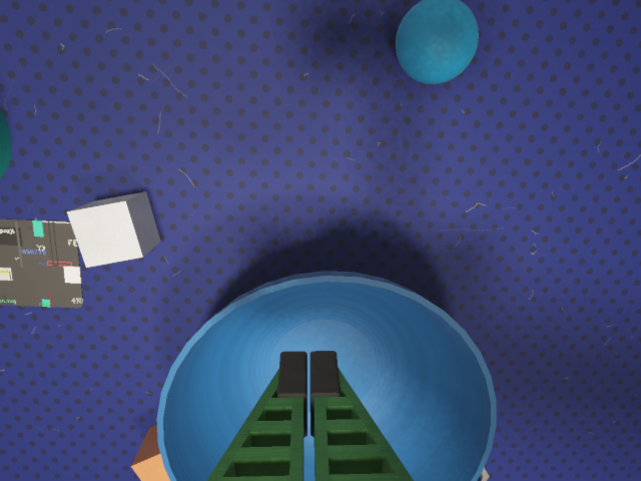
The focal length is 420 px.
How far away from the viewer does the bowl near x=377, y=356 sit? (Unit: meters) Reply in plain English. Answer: In this image, the depth of the bowl near x=377, y=356 is roughly 0.276 m.
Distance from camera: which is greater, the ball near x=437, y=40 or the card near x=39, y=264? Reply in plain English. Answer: Measured from the camera, the farther of the ball near x=437, y=40 and the card near x=39, y=264 is the card.
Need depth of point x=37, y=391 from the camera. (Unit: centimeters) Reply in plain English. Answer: From the viewpoint of this photo, point x=37, y=391 is 27.6 cm away.
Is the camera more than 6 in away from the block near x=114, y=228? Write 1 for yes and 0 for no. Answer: 1
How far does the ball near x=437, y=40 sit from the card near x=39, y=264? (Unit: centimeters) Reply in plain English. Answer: The vector from the card near x=39, y=264 to the ball near x=437, y=40 has a length of 25.1 cm.
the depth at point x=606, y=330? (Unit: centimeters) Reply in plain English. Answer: The depth of point x=606, y=330 is 28.4 cm.
